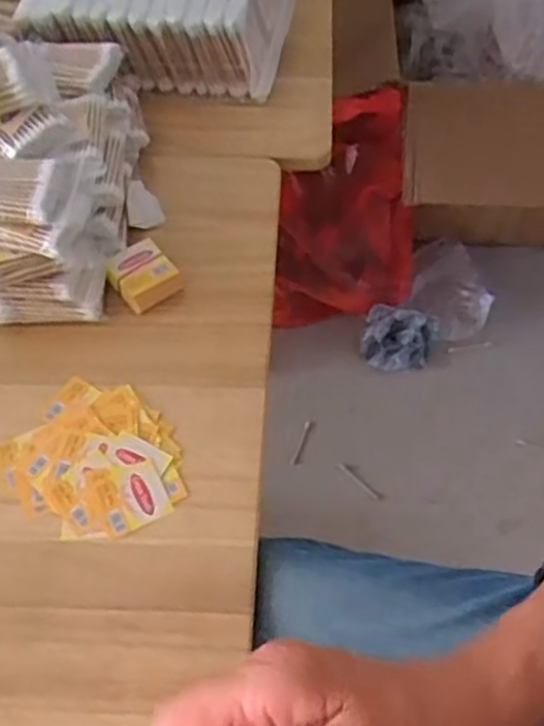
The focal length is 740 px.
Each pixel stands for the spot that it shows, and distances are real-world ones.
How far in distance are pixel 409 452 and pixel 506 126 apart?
0.473 m

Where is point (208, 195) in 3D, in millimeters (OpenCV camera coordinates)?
(-52, -138, 612)

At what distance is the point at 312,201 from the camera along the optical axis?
109.7cm

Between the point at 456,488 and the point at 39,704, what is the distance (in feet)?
2.374

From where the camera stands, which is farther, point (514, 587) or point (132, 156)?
point (132, 156)

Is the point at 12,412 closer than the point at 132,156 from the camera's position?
Yes

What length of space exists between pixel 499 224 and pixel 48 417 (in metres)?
0.828

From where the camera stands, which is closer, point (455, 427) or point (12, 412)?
point (12, 412)

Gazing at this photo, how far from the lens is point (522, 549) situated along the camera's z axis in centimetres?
97.1

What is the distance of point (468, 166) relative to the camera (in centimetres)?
101.6

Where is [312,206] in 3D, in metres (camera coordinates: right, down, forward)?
(0.061, -0.234, 1.101)

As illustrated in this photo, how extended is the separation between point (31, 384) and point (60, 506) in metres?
0.097

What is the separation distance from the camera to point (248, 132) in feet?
2.147

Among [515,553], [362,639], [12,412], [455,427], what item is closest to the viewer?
[362,639]

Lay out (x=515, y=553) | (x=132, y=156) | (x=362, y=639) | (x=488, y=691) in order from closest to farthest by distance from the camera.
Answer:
(x=488, y=691), (x=362, y=639), (x=132, y=156), (x=515, y=553)

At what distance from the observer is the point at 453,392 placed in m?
1.094

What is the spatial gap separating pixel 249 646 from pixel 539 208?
828 mm

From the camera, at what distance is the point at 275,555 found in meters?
0.456

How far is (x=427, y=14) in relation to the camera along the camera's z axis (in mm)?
1135

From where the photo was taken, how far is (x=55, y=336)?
53.0cm

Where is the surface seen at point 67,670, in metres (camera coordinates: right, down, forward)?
(-0.112, 0.169, 0.408)

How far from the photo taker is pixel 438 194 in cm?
104.1

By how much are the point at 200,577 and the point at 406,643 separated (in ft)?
0.406
